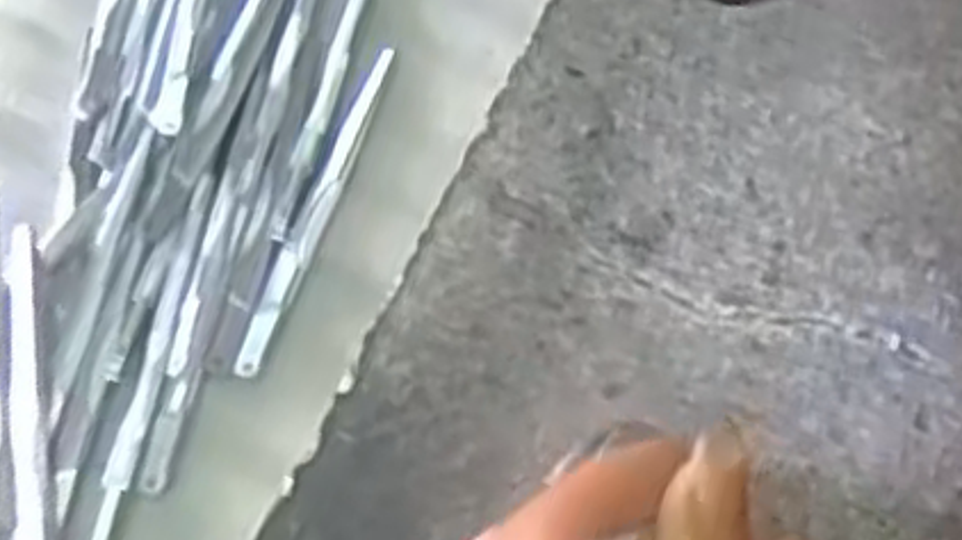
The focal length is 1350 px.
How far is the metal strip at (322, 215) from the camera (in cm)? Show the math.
Edges: (389, 47), (238, 378)
Physical size ~ 9.7 cm
Size in the image = sqrt((389 - 238)**2 + (378 - 47)**2) = 364 px
Distance from the camera = focal length * physical size / size in the image = 1350 * 9.7 / 364 = 36.0 cm
